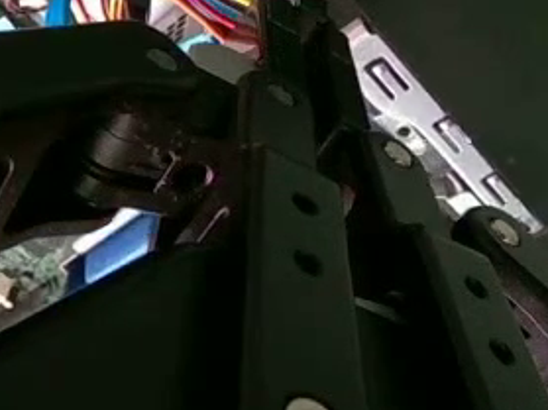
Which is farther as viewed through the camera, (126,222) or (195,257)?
(126,222)

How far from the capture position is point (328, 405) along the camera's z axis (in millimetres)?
71

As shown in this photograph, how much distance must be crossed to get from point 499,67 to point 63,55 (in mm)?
112

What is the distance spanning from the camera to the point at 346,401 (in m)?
0.072

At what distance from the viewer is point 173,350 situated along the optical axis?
0.077 m

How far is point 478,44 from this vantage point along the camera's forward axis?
175 mm

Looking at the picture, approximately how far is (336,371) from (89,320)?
0.024 metres

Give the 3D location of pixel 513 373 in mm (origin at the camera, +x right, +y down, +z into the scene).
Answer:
(25, 18, 86)

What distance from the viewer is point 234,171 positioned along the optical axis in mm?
102

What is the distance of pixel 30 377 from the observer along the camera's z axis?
67 mm

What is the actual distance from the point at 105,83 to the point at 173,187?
22 mm

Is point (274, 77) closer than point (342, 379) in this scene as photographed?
No

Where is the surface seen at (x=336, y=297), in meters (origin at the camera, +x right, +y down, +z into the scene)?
(0.006, 0.009, 0.084)

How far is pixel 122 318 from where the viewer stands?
0.077m

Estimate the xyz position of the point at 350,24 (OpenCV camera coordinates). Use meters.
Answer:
(0.018, -0.041, 0.176)

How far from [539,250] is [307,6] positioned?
69mm

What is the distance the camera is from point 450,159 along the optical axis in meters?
0.201

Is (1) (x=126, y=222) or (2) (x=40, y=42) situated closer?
(2) (x=40, y=42)

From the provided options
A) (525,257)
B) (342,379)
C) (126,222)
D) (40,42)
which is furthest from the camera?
(126,222)

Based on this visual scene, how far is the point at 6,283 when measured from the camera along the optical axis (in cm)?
43.9

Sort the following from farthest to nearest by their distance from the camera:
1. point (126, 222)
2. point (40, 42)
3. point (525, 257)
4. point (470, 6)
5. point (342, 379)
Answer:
point (126, 222) → point (470, 6) → point (525, 257) → point (40, 42) → point (342, 379)

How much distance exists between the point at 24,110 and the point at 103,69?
0.054 feet

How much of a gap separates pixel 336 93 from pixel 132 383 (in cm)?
7.8
